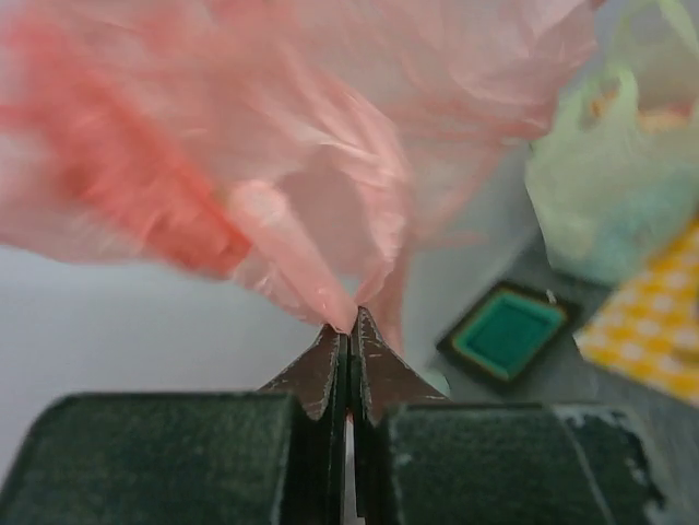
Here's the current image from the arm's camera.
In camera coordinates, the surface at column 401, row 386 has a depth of 8 centimetres.
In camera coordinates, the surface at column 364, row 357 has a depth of 10 centimetres.
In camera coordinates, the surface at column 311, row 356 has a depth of 10 centimetres.
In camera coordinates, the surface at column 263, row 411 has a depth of 3 centimetres.
